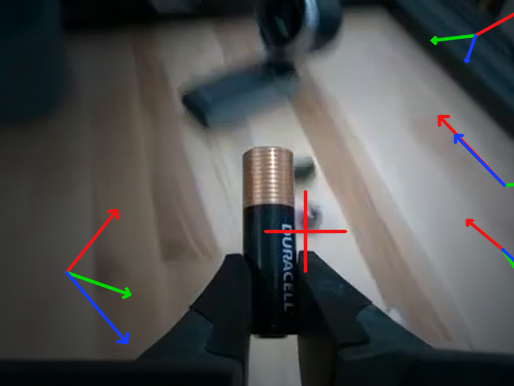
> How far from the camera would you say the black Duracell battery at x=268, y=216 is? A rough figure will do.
10 cm.
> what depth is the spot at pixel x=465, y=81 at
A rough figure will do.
41 cm.
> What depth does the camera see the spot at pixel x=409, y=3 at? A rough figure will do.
48 cm.
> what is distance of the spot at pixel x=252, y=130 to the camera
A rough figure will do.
35 cm.
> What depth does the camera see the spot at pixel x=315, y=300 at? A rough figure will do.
8 cm.
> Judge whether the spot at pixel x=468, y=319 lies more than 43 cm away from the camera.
No.
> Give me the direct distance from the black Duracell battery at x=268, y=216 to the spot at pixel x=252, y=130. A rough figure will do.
26 cm.
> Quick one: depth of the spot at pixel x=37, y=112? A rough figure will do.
33 cm.
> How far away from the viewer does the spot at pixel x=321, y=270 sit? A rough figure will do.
9 cm.
